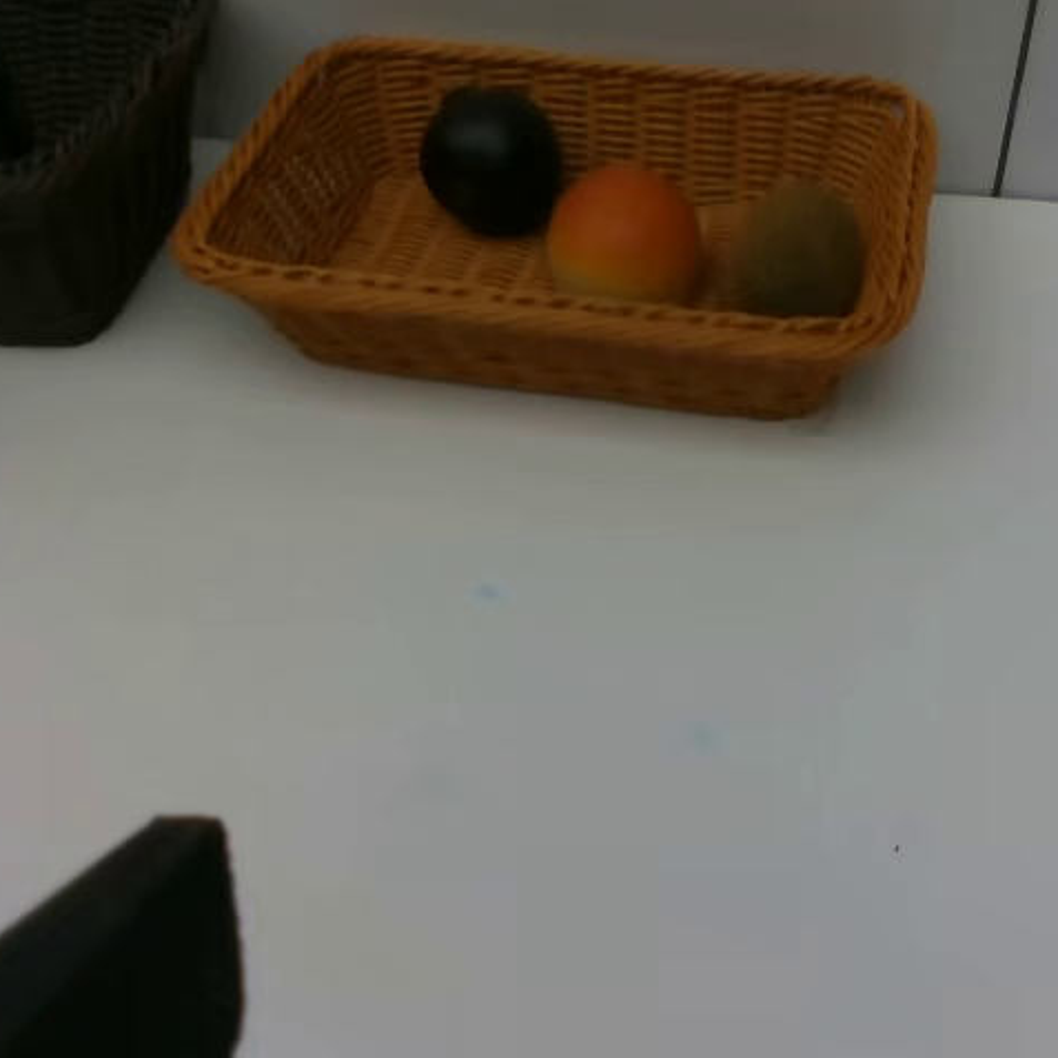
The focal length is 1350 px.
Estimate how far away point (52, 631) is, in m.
0.48
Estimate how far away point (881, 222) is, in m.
0.58
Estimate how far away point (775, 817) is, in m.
0.43
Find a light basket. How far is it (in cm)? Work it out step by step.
Position in the image: (571, 349)
Edge pixels: (193, 195), (924, 257)
Apparent size = √((924 - 193)² + (257 - 195)²) = 734 px
Real size ≈ 29.8 cm
Distance = focal length · real size / apparent size = 1350 · 29.8 / 734 = 54.8 cm
